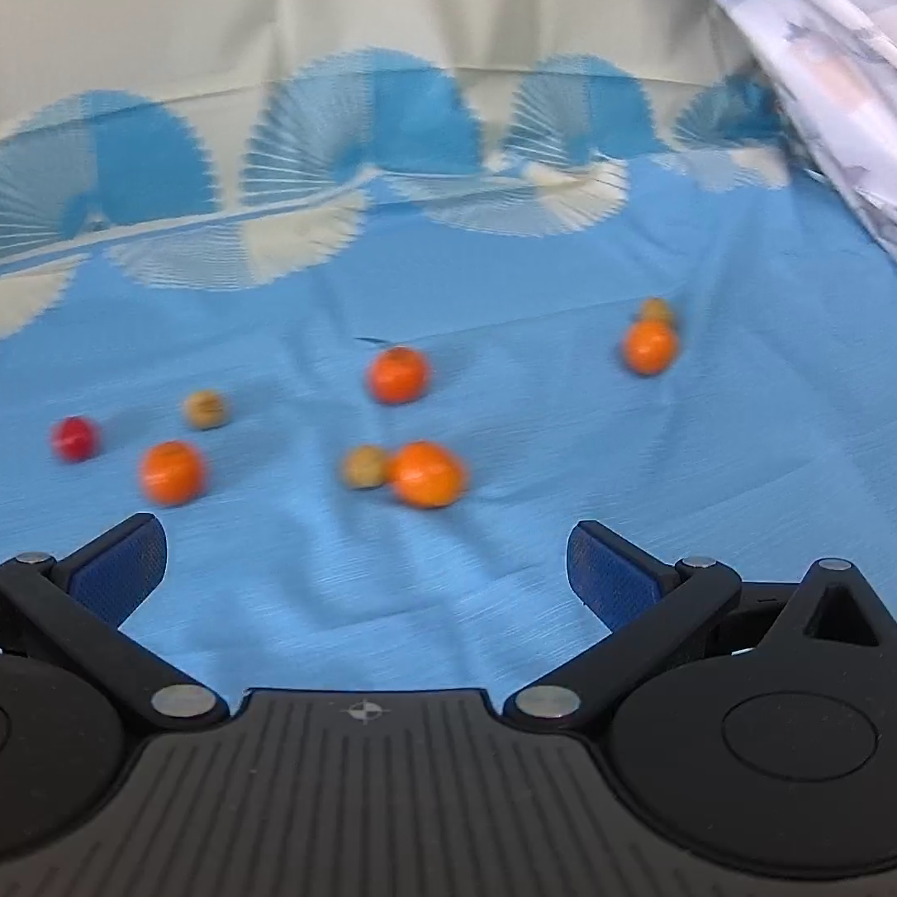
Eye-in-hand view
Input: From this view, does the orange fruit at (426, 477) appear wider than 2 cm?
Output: Yes.
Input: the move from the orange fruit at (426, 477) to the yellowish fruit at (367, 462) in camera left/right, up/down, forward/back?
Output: 3.2 cm to the left / 0.6 cm up / 1.9 cm forward.
